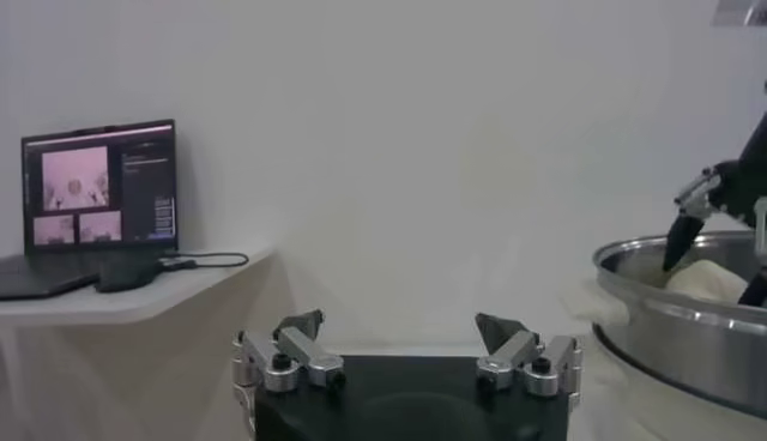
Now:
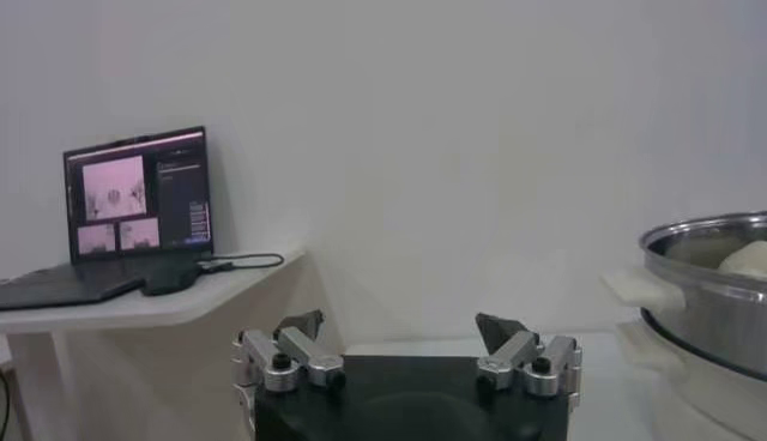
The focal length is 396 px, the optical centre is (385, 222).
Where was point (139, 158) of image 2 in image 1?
[103, 149]
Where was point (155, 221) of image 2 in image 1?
[117, 214]
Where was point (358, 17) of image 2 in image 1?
[337, 20]
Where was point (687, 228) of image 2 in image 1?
[638, 245]
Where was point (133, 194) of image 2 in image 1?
[96, 186]
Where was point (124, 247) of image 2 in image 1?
[83, 240]
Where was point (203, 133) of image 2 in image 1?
[172, 126]
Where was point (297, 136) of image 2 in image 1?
[270, 135]
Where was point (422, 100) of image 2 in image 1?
[396, 107]
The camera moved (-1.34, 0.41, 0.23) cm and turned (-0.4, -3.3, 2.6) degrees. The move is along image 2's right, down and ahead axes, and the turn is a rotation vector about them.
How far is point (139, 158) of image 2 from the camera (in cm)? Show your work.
Same point in image 1: (103, 149)
Lens distortion: small
With the camera's turn undone = (103, 149) rotated by (0.4, 3.3, -2.6) degrees = (133, 161)
Disparity in x = 133 - 139 = -6 px, too small to triangulate
Estimated depth ≈ 80.2 cm
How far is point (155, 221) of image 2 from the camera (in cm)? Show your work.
Same point in image 1: (117, 214)
Lens distortion: small
With the camera's turn undone = (117, 214) rotated by (0.4, 3.3, -2.6) degrees = (149, 223)
Disparity in x = 149 - 155 = -6 px, too small to triangulate
Estimated depth ≈ 79.4 cm
